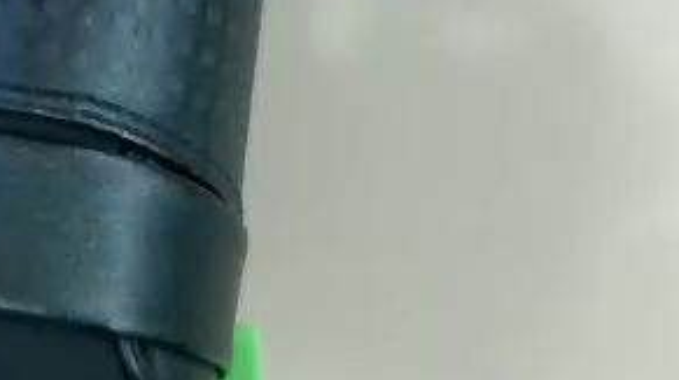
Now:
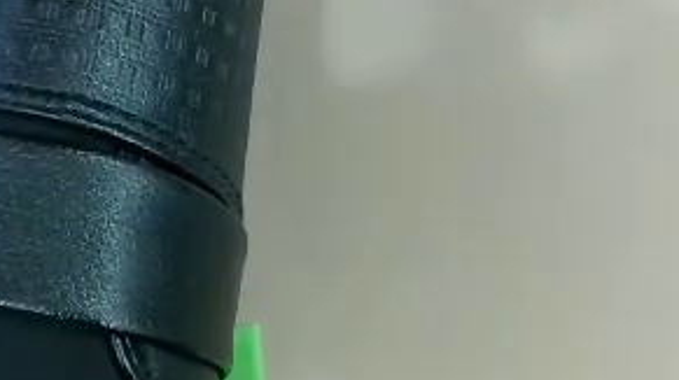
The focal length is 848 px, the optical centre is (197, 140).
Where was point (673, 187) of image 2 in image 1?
[444, 19]
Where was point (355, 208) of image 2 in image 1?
hidden
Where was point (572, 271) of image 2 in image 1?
[356, 97]
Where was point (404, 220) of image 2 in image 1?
hidden
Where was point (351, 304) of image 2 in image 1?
hidden
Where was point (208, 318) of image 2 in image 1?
on the gripper
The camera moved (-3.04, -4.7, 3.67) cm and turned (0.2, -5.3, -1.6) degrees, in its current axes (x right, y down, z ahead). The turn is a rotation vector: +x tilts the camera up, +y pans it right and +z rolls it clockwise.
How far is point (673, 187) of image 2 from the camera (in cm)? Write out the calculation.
In image 1: (444, 19)
Lens distortion: too large to triangulate
Depth by eye ≈ 20.7 cm
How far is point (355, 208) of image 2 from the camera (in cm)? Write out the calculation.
In image 1: hidden, so can't triangulate
Depth by eye ≈ 22.3 cm
